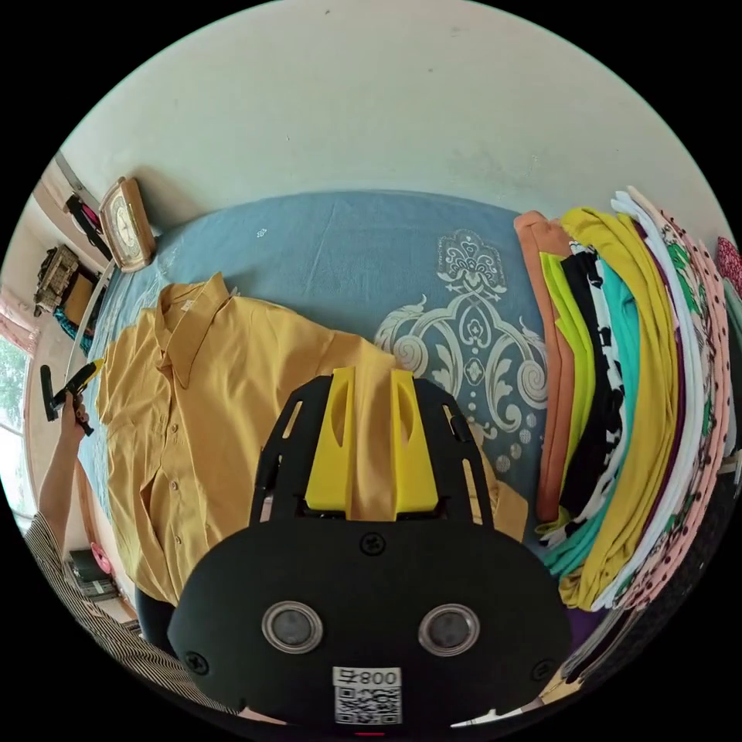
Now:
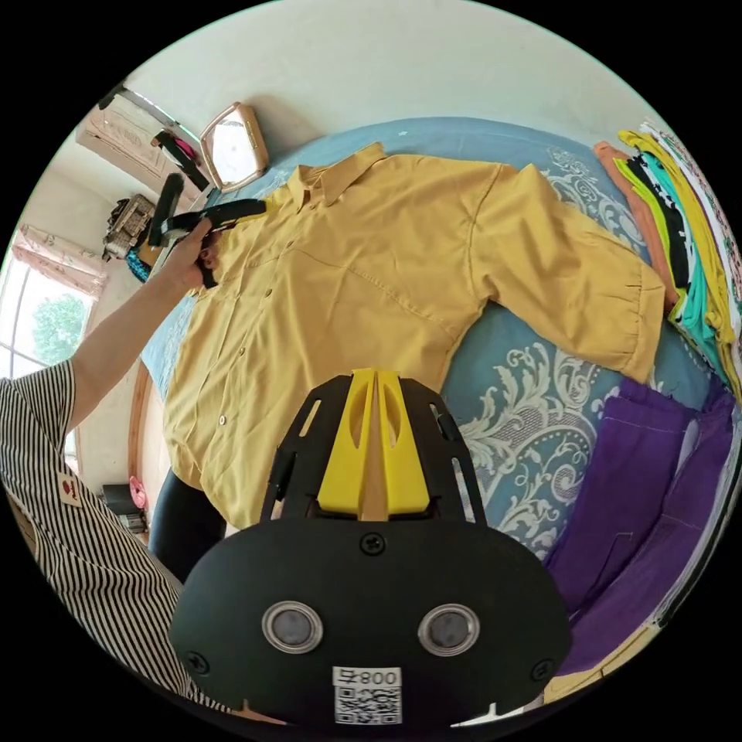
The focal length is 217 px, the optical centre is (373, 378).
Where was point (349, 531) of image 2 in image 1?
on the gripper
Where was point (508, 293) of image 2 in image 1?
hidden
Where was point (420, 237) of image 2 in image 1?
[246, 467]
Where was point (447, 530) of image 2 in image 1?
on the gripper
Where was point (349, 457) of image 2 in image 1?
moved
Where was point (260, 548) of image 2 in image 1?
on the gripper
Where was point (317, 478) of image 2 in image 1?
on the gripper
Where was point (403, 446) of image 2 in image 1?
moved
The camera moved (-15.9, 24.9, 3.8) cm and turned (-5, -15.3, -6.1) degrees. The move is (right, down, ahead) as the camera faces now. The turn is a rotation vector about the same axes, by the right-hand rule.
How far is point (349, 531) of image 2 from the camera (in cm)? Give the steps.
Same point in image 1: it moves with the camera, so can't triangulate
Depth by eye ≈ 4.7 cm
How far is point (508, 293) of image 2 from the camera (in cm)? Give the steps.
Same point in image 1: hidden, so can't triangulate
Depth by eye ≈ 18.3 cm
